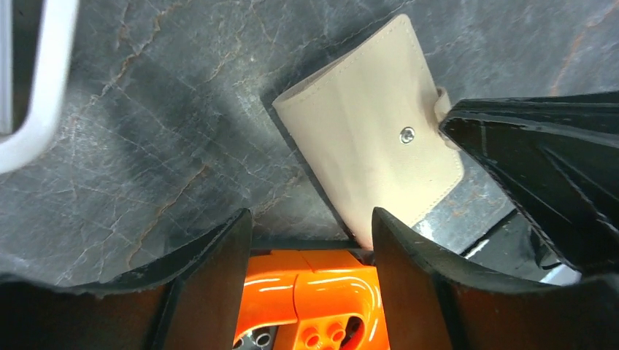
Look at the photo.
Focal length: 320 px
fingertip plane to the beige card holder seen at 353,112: 3.2 cm.
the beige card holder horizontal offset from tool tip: 2.0 cm to the right.
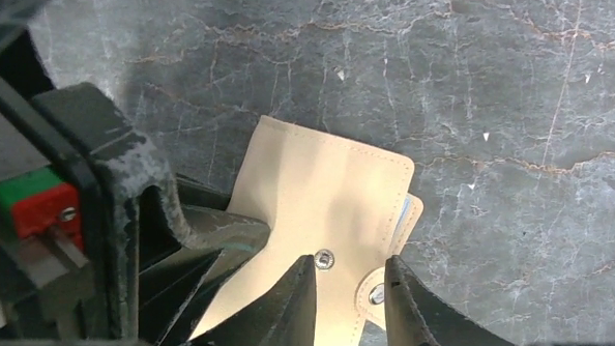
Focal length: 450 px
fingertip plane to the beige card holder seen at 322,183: 4.8 cm.
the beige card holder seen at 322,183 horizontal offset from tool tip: 1.2 cm to the left.
